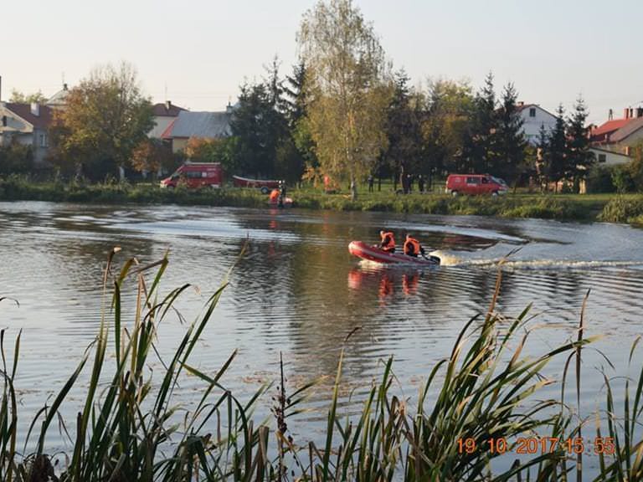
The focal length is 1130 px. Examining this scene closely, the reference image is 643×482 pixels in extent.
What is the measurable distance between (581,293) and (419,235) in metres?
21.0

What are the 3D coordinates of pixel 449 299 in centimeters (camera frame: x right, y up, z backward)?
(282, -130, -2489)

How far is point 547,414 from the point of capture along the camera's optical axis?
12.2 meters

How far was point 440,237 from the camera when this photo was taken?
1831 inches

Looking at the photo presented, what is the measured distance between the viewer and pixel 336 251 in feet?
124

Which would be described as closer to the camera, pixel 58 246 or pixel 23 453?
pixel 23 453

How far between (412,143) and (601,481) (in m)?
70.5

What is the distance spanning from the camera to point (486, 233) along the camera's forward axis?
4894 cm

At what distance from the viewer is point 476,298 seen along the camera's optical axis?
2541cm

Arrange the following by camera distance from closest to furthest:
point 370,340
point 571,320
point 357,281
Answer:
point 370,340
point 571,320
point 357,281

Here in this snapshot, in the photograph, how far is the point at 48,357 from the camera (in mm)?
15734

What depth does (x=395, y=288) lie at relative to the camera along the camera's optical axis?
27.2m

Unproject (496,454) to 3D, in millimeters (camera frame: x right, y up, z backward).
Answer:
(1072, -1314, -6918)

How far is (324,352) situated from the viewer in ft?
55.6

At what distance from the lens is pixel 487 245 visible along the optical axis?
42.5 m

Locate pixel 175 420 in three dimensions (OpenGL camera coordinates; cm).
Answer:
(-156, -192, -1202)

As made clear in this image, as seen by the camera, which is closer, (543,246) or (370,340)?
(370,340)

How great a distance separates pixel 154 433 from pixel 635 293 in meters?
22.1

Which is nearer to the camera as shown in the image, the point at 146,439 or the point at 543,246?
the point at 146,439

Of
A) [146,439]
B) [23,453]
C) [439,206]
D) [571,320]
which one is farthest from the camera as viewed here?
[439,206]

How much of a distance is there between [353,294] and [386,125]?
50838 millimetres

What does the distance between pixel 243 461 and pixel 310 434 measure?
3.12 metres

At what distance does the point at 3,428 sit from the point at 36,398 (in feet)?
23.8
